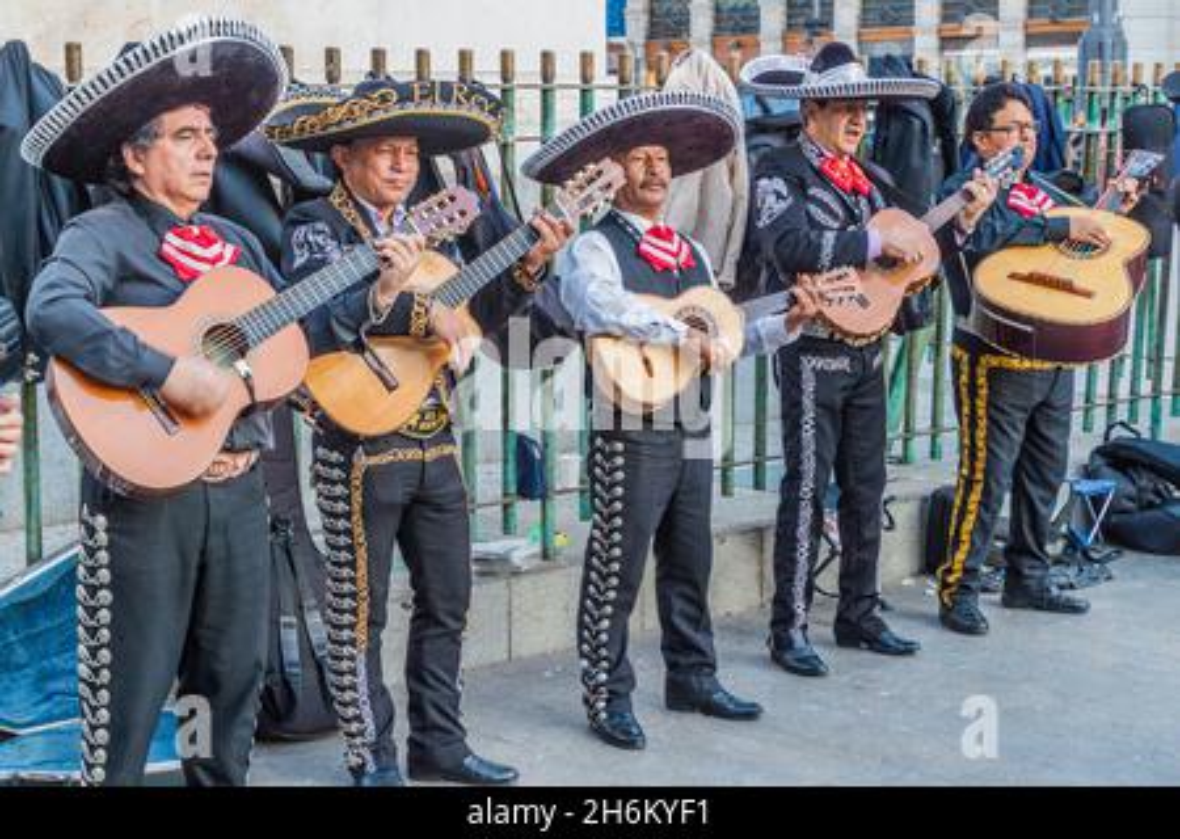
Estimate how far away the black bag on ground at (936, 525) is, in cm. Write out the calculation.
Edge pixels: (941, 486), (932, 575)
Real size: about 36.7 cm
Size in pixels = sqrt((941 - 932)^2 + (575 - 486)^2) = 89 px
Focal length: about 1810 px
Depth = focal length * real size / size in pixels = 1810 * 36.7 / 89 = 746.4 cm
